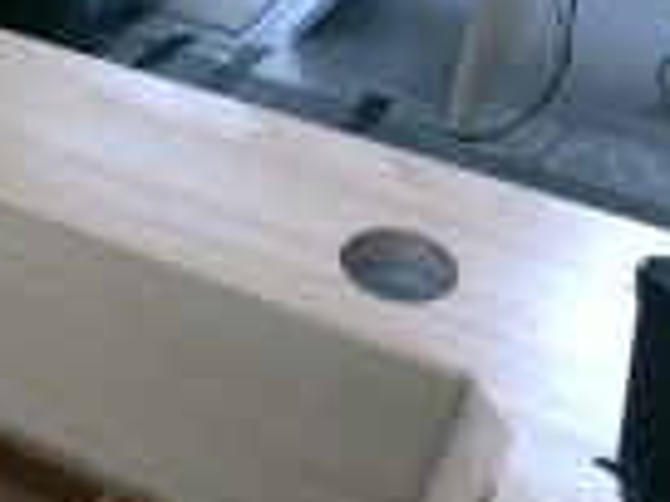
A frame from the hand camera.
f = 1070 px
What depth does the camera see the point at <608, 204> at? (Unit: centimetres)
172.8cm
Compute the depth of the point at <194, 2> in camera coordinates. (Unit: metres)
2.097m
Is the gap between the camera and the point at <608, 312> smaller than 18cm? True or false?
False
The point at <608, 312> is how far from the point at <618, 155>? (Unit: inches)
57.7in
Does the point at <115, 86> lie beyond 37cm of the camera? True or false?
True
